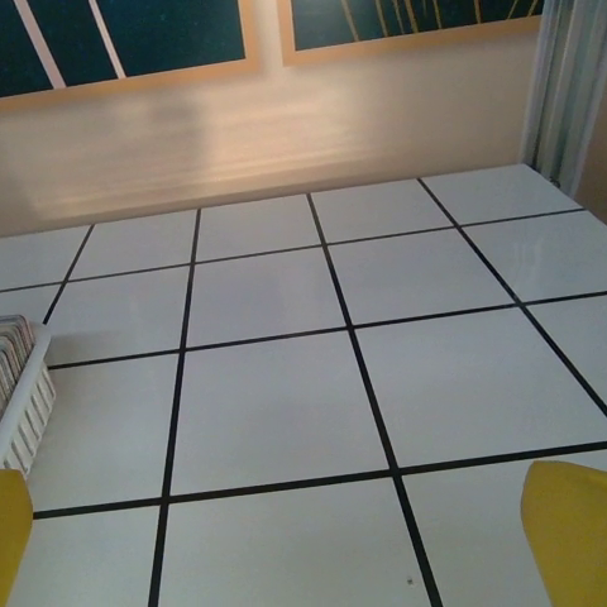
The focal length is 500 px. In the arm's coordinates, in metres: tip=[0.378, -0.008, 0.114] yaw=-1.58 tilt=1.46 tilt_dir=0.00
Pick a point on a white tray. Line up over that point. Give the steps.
White tray: pixel (20, 430)
Going straight down, the gripper lands: below the image
Offset right in the image ≈ -0.120 m
Offset up in the image ≈ 0.098 m
Image right, in the arm's axes = (cos(yaw), sin(yaw)) = (cos(-1.58), sin(-1.58)) = (-0.009, -1.000)
Image up, in the arm's axes = (-sin(yaw), cos(yaw)) = (1.000, -0.009)
Move = offset right · image right + offset up · image up = -0.120 · (-0.009, -1.000) + 0.098 · (1.000, -0.009) = (0.099, 0.119) m
Target = tip + move = (0.378, -0.008) + (0.099, 0.119) = (0.477, 0.111) m
Length of the move = √(0.099² + 0.119²) = 0.155 m
Already lined up (within 0.02 m)? 0.155 ≥ 0.02, so no
